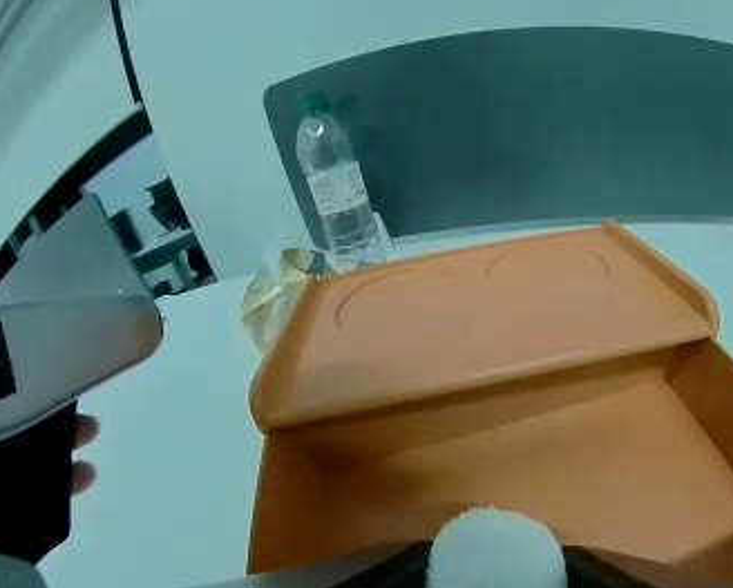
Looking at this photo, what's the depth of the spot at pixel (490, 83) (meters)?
about 0.381 meters
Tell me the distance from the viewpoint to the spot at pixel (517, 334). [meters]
about 0.161 meters
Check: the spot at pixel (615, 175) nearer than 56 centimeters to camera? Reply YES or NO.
YES
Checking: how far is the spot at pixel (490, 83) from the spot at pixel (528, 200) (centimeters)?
about 15.7 centimeters
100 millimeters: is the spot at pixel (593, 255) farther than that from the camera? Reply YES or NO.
YES
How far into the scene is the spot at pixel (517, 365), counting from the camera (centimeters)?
about 14.3 centimeters
